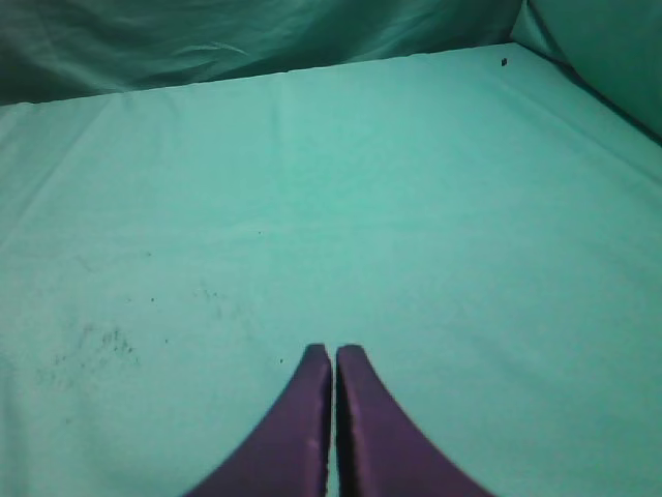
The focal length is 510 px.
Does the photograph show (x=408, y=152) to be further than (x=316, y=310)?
Yes

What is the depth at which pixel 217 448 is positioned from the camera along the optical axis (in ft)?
0.80

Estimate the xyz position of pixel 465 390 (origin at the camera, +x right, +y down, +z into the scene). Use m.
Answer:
(0.066, 0.080, 0.255)

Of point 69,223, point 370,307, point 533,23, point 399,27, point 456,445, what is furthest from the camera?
point 399,27

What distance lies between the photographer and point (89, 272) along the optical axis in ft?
1.19

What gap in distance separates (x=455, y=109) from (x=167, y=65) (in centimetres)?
39.8

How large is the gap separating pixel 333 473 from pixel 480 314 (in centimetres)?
21.3

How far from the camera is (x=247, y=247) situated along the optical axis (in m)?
0.37

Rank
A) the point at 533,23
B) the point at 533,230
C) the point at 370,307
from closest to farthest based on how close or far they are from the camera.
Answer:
1. the point at 370,307
2. the point at 533,230
3. the point at 533,23

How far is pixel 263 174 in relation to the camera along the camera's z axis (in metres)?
0.45

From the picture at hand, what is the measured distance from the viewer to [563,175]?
15.58 inches

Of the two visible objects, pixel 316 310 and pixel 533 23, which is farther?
pixel 533 23

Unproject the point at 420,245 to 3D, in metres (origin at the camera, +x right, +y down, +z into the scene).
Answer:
(0.060, 0.011, 0.347)

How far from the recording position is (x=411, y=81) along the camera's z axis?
1.902ft

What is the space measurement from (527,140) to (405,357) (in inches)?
10.27

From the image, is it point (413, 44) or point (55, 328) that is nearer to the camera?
point (55, 328)

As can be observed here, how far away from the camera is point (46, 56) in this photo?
2.210 feet

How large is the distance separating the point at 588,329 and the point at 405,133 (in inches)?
10.32

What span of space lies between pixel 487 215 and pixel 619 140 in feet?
0.51

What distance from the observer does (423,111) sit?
0.52 meters

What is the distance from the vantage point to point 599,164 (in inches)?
15.84

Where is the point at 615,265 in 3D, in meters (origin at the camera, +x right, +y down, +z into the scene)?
(0.172, 0.022, 0.312)

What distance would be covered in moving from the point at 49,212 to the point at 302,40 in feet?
1.24
